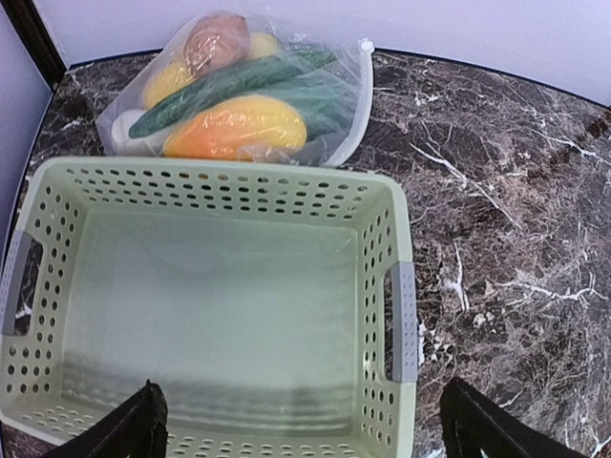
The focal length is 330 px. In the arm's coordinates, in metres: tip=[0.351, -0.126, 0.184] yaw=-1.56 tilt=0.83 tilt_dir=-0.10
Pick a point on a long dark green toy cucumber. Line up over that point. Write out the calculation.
Long dark green toy cucumber: pixel (251, 75)
Where the gripper would land: (278, 378)
Gap right in the image ≈ -0.031 m
Gap up in the image ≈ 0.238 m
Image right, in the arm's axes = (cos(yaw), sin(yaw)) = (cos(-1.56), sin(-1.56)) = (0.011, -1.000)
Image up, in the arm's axes = (-sin(yaw), cos(yaw)) = (1.000, 0.011)
Move = gap right × image right + gap up × image up = -0.031 × (0.011, -1.000) + 0.238 × (1.000, 0.011) = (0.238, 0.034) m
Goal = tip + move = (0.351, -0.126) + (0.238, 0.034) = (0.589, -0.092) m
Distance to move = √(0.238² + 0.034²) = 0.240 m
Lined up before moving (within 0.02 m)? 0.240 ≥ 0.02, so no
